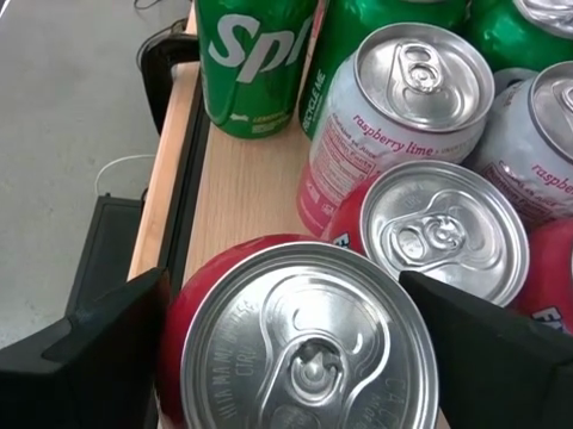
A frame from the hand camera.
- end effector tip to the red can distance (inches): 1.2
